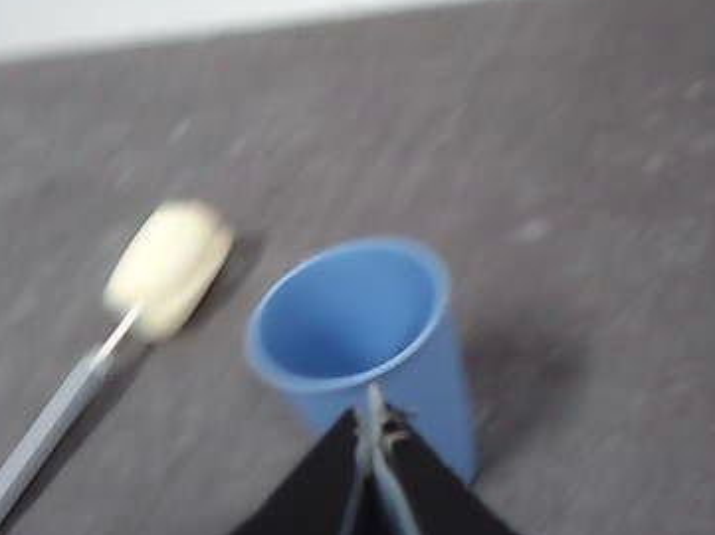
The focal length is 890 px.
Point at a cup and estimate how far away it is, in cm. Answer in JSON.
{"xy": [361, 331], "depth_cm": 40.3}
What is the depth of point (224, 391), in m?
0.50
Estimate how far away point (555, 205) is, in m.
0.53
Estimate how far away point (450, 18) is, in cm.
76.8
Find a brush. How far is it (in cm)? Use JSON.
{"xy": [82, 391], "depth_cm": 51.2}
